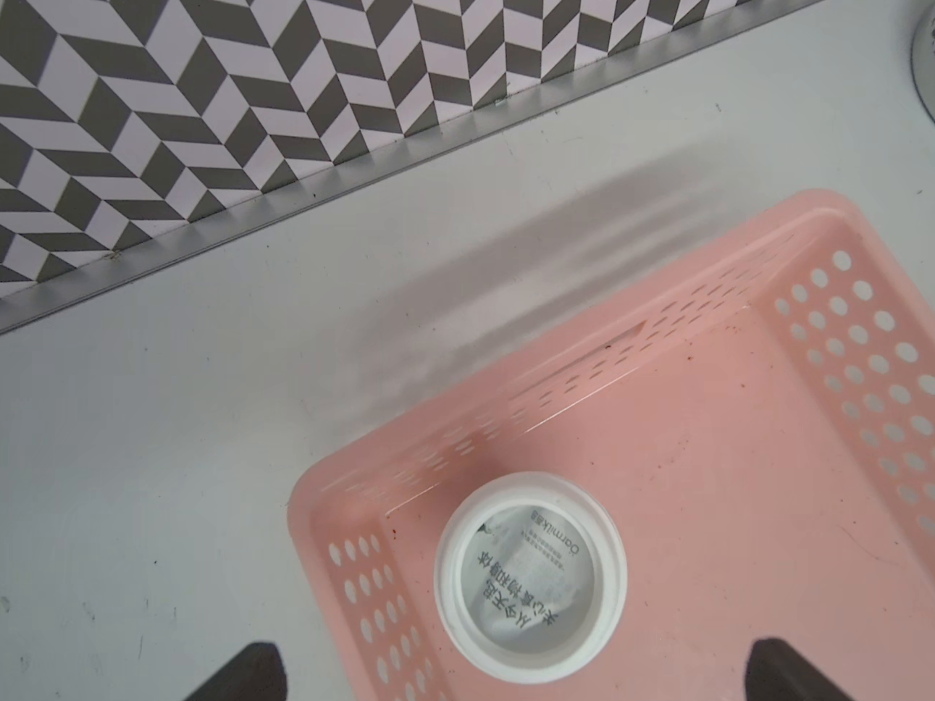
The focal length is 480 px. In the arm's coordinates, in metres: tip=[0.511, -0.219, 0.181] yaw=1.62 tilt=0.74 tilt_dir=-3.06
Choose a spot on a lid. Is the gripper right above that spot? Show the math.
Lid: at (528, 585)
Spot straight below the gripper: (494, 588)
Offset right in the picture ≈ 0.013 m
Offset up in the picture ≈ 0.000 m
Picture right, in the arm's axes = (cos(yaw), sin(yaw)) = (cos(1.62), sin(1.62)) = (-0.049, 0.999)
Picture up, in the arm's axes = (-sin(yaw), cos(yaw)) = (-0.999, -0.049)
Move = offset right × picture right + offset up × picture up = 0.013 × (-0.049, 0.999) + 0.000 × (-0.999, -0.049) = (-0.001, 0.013) m
New position = tip + move = (0.511, -0.219) + (-0.001, 0.013) = (0.510, -0.206) m
Distance to move = √((-0.001)² + 0.013²) = 0.013 m
Lined up (within 0.02 m)? 0.013 < 0.02, so yes
